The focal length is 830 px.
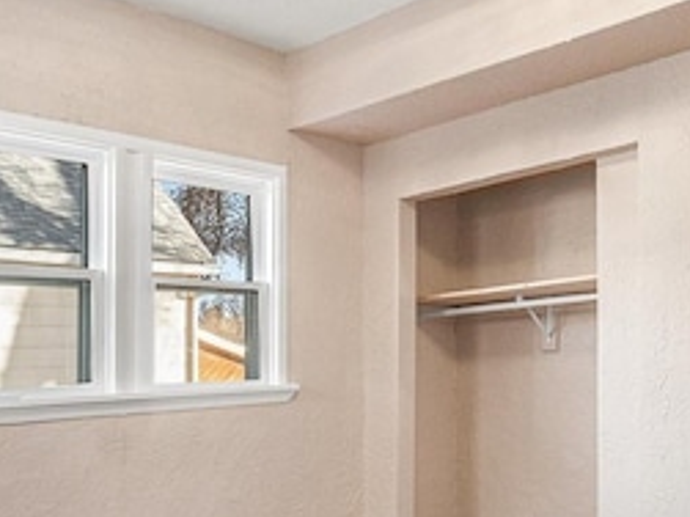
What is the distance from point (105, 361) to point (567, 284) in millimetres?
2090

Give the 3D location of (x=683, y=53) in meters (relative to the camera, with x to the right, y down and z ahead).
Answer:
(1.32, -0.78, 3.23)

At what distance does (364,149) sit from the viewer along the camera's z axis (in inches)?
176

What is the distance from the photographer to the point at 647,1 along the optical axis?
113 inches

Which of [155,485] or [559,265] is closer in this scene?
[155,485]

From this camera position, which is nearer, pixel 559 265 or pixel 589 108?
pixel 589 108

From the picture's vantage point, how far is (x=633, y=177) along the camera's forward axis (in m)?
3.47

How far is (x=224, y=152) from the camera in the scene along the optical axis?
3.89 meters

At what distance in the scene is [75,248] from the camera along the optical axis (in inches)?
137

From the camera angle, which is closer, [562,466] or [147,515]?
[147,515]

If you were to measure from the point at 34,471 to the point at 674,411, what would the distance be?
2.45 m

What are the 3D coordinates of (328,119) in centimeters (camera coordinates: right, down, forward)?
(-6, -62, 402)

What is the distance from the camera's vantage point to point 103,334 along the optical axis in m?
3.42

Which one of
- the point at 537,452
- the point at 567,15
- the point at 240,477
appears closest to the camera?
the point at 567,15

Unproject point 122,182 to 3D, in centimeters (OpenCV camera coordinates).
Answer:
(-88, -28, 354)

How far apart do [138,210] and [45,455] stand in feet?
3.44

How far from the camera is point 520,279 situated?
458 cm

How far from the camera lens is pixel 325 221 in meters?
4.25

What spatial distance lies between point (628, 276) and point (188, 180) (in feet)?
6.48

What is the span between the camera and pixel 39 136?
10.9 ft

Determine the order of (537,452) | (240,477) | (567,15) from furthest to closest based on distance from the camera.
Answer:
(537,452)
(240,477)
(567,15)

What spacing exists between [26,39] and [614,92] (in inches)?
89.4

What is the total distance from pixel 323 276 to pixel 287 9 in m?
1.23
